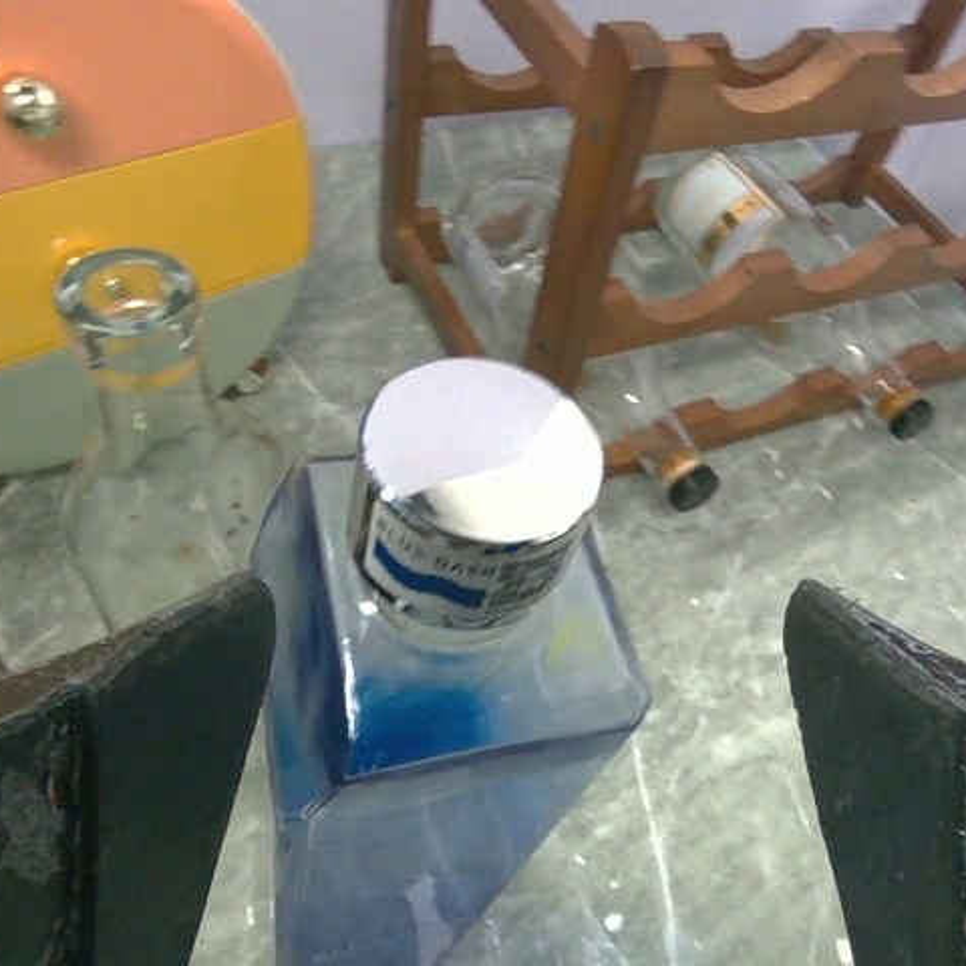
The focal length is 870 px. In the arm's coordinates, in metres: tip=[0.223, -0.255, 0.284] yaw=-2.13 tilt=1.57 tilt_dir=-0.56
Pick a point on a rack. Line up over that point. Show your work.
Rack: pixel (657, 95)
Where the gripper would land: (405, 938)
Offset right in the picture ≈ 0.040 m
Offset up in the picture ≈ 0.215 m
Picture right, in the arm's axes = (cos(yaw), sin(yaw)) = (cos(-2.13), sin(-2.13)) = (-0.531, -0.848)
Picture up, in the arm's axes = (-sin(yaw), cos(yaw)) = (0.848, -0.531)
Move = offset right × picture right + offset up × picture up = 0.040 × (-0.531, -0.848) + 0.215 × (0.848, -0.531) = (0.161, -0.148) m
Goal = tip + move = (0.223, -0.255) + (0.161, -0.148) = (0.384, -0.403) m
Length of the move = √(0.161² + (-0.148)²) = 0.219 m
Lined up already (within 0.02 m)? 0.219 ≥ 0.02, so no
